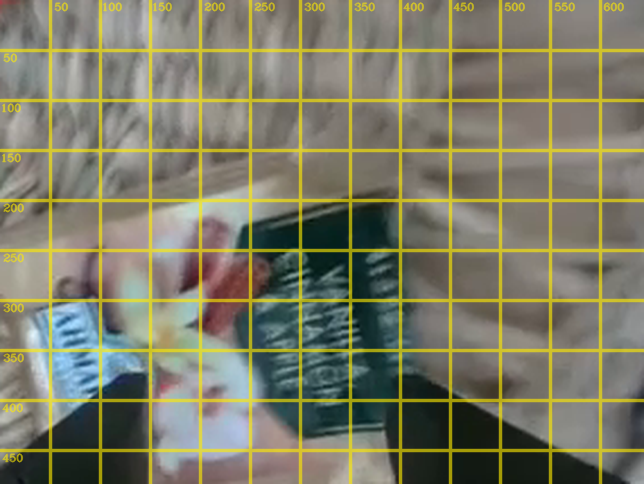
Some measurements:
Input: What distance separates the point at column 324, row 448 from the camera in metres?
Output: 0.140
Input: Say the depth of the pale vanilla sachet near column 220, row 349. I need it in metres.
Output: 0.133
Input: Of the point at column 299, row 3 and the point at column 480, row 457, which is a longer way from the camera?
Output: point at column 299, row 3
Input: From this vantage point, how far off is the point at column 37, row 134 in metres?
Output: 0.128
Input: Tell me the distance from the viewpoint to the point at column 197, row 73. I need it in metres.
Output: 0.124
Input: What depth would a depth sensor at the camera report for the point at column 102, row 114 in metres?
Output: 0.127
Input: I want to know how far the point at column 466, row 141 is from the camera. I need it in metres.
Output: 0.127
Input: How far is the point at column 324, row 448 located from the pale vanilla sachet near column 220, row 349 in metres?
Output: 0.028
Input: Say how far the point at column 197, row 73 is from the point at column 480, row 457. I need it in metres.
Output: 0.077
